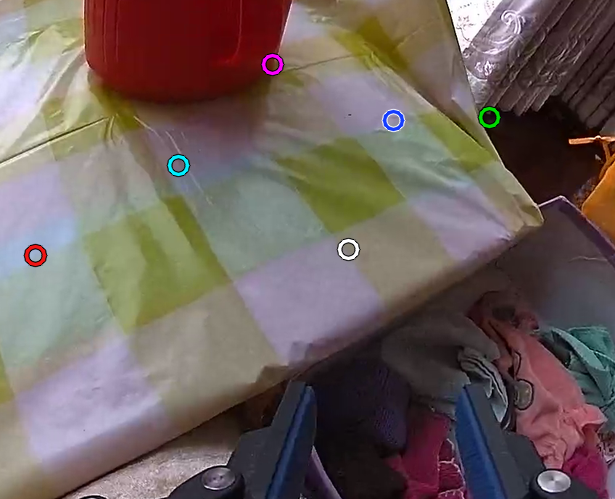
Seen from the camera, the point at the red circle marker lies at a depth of 18.6 cm.
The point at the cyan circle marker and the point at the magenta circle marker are 11.2 cm apart.
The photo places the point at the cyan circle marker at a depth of 23.2 cm.
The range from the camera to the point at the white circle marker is 22.6 cm.
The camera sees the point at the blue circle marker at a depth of 29.0 cm.
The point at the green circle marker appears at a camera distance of 150.2 cm.
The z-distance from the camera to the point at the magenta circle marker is 29.3 cm.
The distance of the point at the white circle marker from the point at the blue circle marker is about 11.5 cm.
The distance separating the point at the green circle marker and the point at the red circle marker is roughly 161.2 cm.
